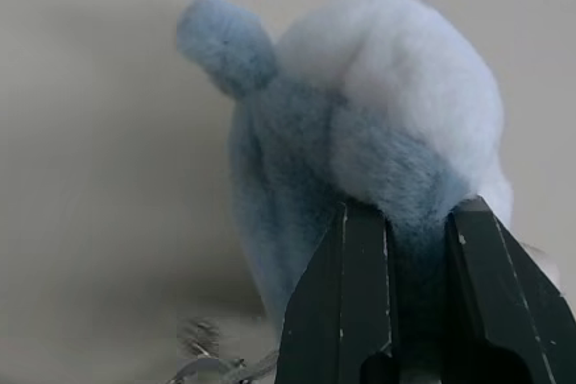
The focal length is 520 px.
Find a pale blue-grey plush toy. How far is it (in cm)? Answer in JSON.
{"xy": [373, 107], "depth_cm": 8.2}
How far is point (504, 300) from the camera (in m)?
0.066
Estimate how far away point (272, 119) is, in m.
0.094
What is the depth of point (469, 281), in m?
0.068
